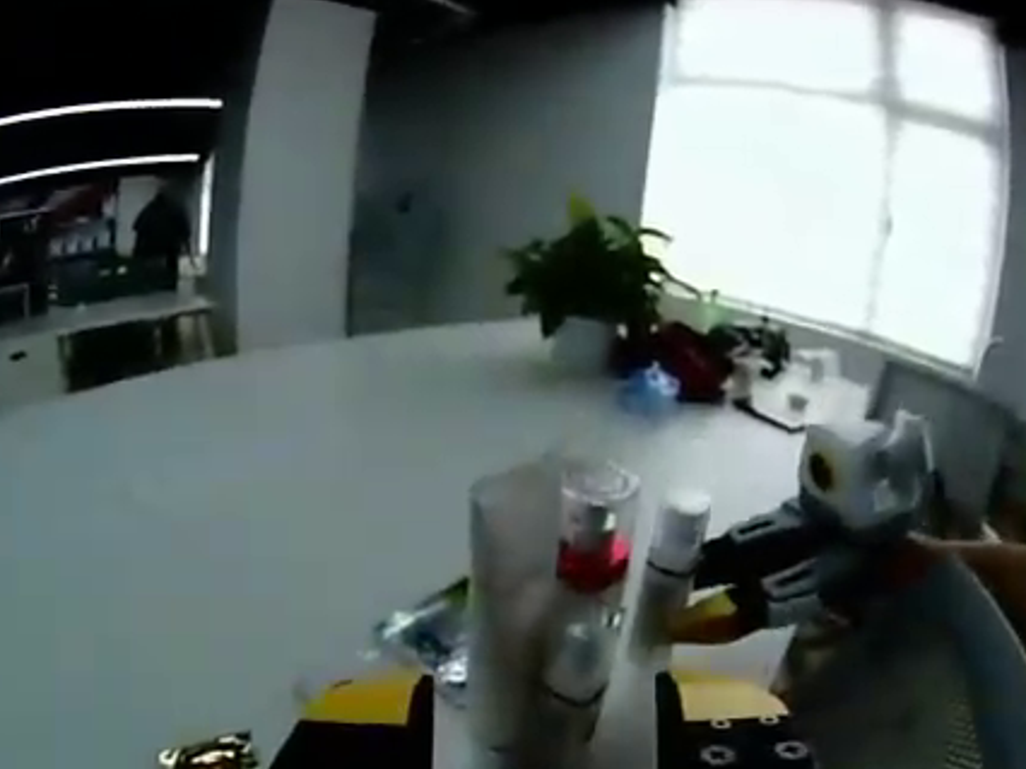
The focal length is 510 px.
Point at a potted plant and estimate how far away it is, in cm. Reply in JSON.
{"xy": [588, 280], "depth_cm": 96.9}
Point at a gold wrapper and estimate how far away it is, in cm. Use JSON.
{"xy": [198, 767], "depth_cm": 20.6}
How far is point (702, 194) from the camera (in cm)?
203.6
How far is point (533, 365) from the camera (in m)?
1.13
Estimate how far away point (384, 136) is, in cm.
296.2
